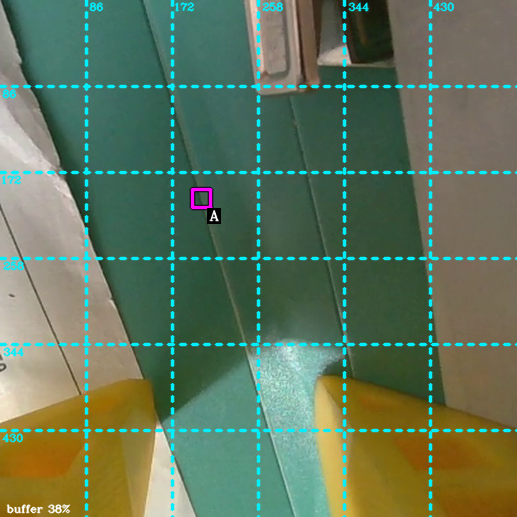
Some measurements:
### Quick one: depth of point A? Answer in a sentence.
Measured from the camera, point A is 8.4 cm away.

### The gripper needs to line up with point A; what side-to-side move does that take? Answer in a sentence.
The left/right displacement of point A relative to the tool tip is 0.6 cm left.

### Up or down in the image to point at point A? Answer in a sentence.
Aiming the end effector at point A requires, in the camera image, a move up.

